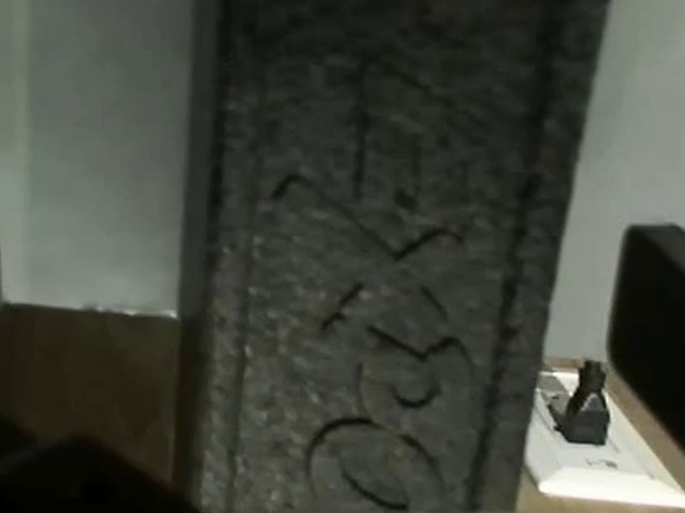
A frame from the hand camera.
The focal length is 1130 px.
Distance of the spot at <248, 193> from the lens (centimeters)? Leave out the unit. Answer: 15.1
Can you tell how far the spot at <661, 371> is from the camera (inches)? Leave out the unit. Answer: 6.4
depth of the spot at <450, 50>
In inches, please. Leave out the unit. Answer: 5.9
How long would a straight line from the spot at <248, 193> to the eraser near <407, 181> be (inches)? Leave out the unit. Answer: 0.8
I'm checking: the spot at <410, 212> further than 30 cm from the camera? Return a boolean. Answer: false
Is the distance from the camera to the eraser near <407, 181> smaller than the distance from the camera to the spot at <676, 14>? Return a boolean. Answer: true
